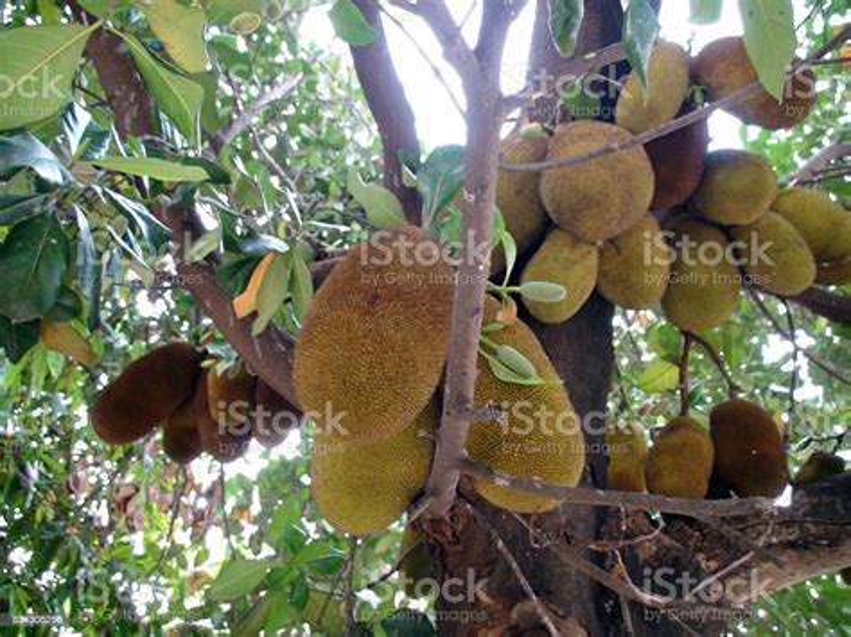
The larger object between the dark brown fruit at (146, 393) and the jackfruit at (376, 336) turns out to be the jackfruit.
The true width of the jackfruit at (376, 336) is twenty-three centimetres.
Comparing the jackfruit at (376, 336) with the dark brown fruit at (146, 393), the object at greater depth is the dark brown fruit.
